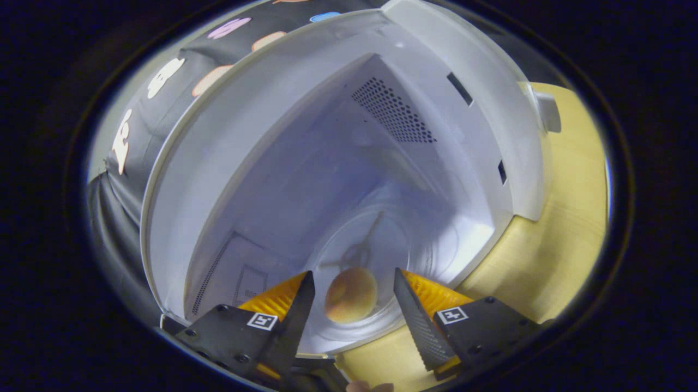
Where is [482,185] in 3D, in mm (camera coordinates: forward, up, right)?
(93, 11, 89)

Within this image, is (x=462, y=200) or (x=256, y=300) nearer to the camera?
(x=256, y=300)

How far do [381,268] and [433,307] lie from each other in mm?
124

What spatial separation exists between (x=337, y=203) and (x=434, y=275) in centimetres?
20.8

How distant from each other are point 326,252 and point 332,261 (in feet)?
0.09

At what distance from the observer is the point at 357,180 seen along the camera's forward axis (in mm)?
299

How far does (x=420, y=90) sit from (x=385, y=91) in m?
0.02

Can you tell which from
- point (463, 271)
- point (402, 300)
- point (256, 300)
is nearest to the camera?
point (256, 300)

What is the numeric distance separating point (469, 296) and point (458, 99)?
203 mm

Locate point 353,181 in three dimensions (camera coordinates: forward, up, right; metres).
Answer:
(0.296, 0.037, 0.005)

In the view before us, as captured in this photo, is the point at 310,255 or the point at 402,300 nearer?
the point at 402,300

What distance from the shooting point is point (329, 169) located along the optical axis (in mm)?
272

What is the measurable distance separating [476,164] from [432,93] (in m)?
0.06

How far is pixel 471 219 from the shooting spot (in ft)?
0.47

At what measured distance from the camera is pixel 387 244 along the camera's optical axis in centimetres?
21.5

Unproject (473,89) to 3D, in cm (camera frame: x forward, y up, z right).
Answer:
(6.2, 7.3, 7.2)

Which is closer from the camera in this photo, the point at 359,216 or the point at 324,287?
the point at 324,287

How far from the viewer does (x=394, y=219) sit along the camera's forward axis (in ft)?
0.77

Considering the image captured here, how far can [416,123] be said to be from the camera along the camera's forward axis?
8.9 cm

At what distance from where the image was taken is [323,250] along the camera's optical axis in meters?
0.30

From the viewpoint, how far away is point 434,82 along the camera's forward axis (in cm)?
5.9

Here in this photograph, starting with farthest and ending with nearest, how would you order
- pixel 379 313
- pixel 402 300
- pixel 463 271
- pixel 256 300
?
pixel 379 313 → pixel 463 271 → pixel 402 300 → pixel 256 300

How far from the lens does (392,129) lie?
0.384 ft
